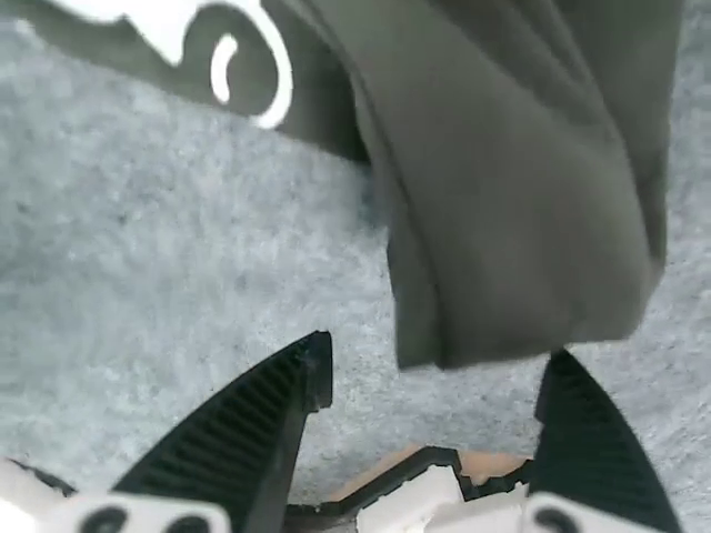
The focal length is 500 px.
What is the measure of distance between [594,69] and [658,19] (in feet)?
0.054

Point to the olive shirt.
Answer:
[499,222]

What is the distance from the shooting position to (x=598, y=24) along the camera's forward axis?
11.3 centimetres

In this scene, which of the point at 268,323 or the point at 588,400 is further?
the point at 268,323

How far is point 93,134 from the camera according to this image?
12.0 centimetres

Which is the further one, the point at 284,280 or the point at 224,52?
the point at 284,280

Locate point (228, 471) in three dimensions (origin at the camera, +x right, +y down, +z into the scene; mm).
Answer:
(-23, 35, 85)

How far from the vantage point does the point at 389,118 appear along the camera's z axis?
117 mm

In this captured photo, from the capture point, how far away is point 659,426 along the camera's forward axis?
213 millimetres

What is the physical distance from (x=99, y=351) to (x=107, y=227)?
0.162 feet

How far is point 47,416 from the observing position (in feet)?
0.584

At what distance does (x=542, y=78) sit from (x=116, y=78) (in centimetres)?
9.7

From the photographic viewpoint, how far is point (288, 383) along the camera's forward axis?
11.0 cm

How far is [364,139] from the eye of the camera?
124 millimetres

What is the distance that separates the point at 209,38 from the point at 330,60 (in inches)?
1.04

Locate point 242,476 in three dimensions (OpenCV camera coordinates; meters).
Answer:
(-0.021, 0.035, 0.085)

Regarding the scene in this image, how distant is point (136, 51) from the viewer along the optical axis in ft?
0.359

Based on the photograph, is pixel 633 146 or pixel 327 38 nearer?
pixel 327 38
